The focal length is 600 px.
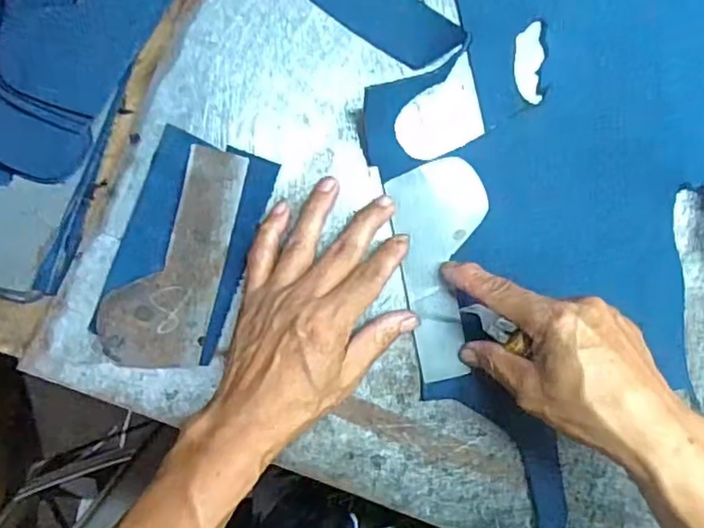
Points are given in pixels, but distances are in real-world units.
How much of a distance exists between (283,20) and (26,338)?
0.831 feet

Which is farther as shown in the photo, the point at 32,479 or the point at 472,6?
the point at 32,479

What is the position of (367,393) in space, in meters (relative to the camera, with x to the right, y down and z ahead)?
(0.011, 0.087, 0.395)

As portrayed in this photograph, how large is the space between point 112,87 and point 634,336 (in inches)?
13.40

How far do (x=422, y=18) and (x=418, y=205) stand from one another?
11.6cm

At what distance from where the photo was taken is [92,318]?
387 mm

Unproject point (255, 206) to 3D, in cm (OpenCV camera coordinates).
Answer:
(-5.9, -3.5, 39.0)

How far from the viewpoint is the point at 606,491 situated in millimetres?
398

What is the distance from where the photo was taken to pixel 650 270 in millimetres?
390

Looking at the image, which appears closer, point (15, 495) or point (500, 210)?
point (500, 210)

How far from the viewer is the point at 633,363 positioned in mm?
314

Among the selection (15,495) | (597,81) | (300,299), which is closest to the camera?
(300,299)

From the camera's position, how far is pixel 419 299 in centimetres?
39.3

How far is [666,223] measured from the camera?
38.6 centimetres

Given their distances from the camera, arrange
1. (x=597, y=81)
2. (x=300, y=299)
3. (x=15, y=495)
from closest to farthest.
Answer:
1. (x=300, y=299)
2. (x=597, y=81)
3. (x=15, y=495)

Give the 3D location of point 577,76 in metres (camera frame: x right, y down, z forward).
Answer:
(0.147, -0.120, 0.390)

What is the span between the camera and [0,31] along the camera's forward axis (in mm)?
360

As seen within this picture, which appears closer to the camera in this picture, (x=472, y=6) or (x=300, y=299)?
(x=300, y=299)

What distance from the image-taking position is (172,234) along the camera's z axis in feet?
1.260

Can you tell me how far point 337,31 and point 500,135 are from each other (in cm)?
12.1

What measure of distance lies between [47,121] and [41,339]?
131 millimetres

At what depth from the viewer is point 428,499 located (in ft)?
1.295

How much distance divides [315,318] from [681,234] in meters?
0.254
